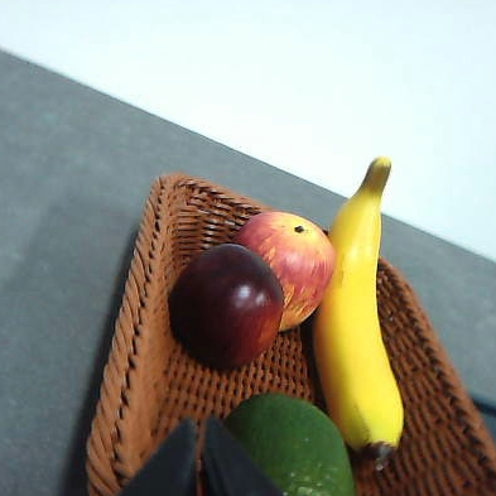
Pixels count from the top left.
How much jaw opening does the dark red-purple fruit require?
6.3 cm.
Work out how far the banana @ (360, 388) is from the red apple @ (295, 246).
9.1 cm.
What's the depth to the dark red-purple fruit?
29.6 cm.
